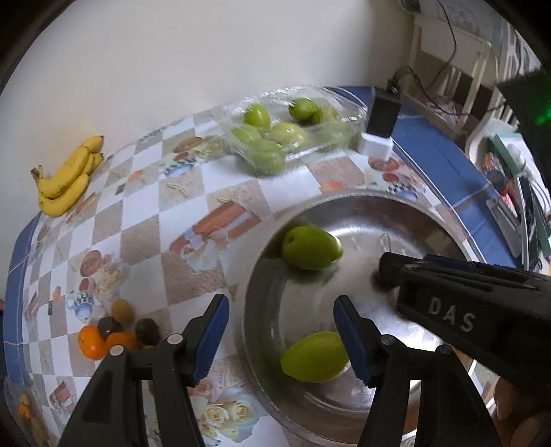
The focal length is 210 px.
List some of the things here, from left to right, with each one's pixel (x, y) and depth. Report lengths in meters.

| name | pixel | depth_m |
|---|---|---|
| brown round fruit | [121, 311] | 0.160 |
| orange fruit | [128, 340] | 0.142 |
| dark round fruit | [147, 331] | 0.151 |
| green fruit | [247, 134] | 0.240 |
| green fruit | [256, 115] | 0.258 |
| clear plastic bag | [271, 151] | 0.221 |
| metal bowl | [283, 304] | 0.177 |
| green fruit | [284, 133] | 0.239 |
| green fruit | [302, 110] | 0.281 |
| green fruit | [307, 247] | 0.165 |
| green fruit | [319, 357] | 0.127 |
| green fruit | [326, 113] | 0.253 |

